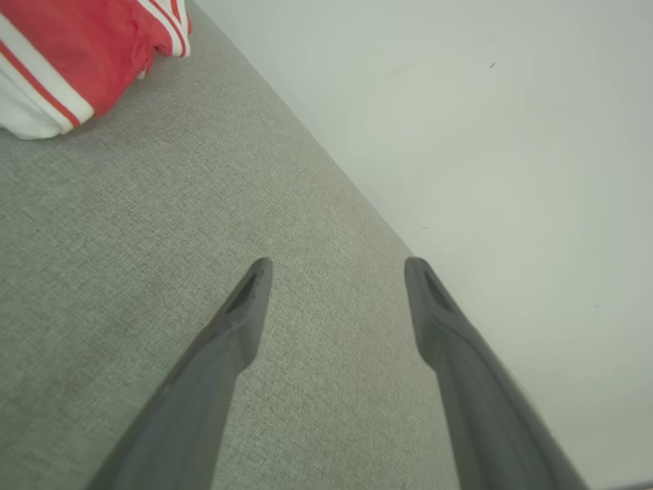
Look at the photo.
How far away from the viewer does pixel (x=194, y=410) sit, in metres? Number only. 0.062
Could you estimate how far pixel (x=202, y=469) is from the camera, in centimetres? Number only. 6.2
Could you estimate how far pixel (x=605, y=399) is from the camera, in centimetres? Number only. 81.2
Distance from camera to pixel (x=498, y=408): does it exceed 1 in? Yes.
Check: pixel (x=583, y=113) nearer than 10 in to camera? No.
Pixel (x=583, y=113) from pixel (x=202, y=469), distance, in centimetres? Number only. 67.7
